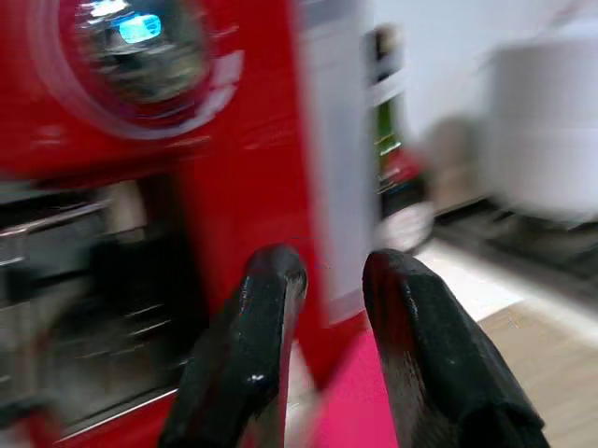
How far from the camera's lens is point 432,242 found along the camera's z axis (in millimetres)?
467

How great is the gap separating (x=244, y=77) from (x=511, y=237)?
0.374 meters

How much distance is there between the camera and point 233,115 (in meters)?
0.187

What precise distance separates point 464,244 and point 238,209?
0.332 metres

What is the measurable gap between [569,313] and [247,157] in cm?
30.5

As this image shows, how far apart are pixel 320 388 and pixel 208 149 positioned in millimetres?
187

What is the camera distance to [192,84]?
17.2cm

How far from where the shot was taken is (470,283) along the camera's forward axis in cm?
38.3

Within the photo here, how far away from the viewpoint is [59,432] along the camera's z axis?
0.232 meters

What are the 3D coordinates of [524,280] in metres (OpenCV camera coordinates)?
(0.219, 0.056, 0.373)

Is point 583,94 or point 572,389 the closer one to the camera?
point 572,389

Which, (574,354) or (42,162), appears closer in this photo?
(42,162)

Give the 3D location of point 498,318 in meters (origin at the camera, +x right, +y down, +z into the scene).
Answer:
(0.171, 0.083, 0.331)

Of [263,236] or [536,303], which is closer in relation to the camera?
[263,236]

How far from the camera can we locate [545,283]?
1.174 feet

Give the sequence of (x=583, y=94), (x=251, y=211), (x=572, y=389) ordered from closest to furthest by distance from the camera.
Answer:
1. (x=251, y=211)
2. (x=572, y=389)
3. (x=583, y=94)

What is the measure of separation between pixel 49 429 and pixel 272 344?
24.7 cm

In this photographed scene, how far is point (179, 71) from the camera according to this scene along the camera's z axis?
0.162 m

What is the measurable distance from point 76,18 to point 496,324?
0.352m

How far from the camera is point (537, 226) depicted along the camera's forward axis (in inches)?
17.32

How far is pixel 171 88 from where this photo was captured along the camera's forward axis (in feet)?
0.527

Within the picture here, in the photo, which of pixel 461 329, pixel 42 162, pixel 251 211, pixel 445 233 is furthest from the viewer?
pixel 445 233

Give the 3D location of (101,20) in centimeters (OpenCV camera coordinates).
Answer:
(-8.0, -8.1, 15.2)
